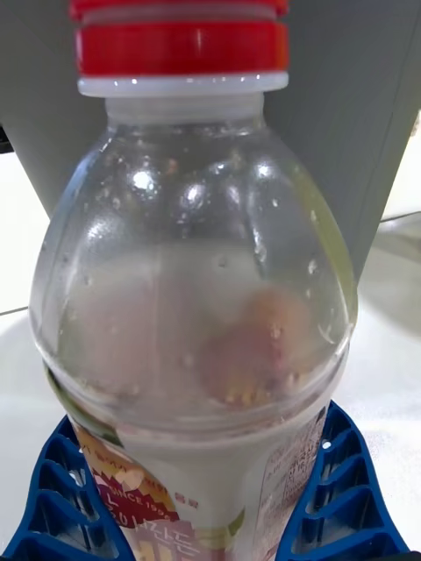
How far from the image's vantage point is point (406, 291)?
29.0cm

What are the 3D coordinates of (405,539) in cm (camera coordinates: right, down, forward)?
(9.0, 11.8, 15.7)

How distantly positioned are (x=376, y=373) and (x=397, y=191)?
30.5 centimetres

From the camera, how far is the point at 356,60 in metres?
0.089

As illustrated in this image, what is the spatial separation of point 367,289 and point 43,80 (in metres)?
0.277

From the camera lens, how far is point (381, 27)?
8.6 centimetres

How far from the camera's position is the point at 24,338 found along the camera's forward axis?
28.2cm

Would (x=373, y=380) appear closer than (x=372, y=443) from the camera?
No

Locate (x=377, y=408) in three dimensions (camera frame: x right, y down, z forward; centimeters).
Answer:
(10.3, 7.7, 20.9)

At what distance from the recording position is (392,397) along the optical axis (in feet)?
0.701

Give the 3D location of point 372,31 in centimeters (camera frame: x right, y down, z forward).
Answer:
(4.1, -6.3, 8.5)

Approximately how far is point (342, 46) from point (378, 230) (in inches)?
12.51

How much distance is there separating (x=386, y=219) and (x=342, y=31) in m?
0.345

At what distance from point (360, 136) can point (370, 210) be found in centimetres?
4.4

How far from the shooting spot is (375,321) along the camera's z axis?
26.6cm

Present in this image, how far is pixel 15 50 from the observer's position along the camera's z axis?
9.4 centimetres

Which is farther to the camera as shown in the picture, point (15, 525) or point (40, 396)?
point (40, 396)

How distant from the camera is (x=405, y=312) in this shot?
0.889 feet

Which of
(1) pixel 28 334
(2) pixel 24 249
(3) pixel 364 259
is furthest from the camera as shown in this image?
(2) pixel 24 249

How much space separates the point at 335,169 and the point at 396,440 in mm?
164

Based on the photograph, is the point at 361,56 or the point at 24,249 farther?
the point at 24,249

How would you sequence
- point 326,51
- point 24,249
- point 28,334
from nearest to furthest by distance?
point 326,51
point 28,334
point 24,249

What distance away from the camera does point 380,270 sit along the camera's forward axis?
12.39 inches
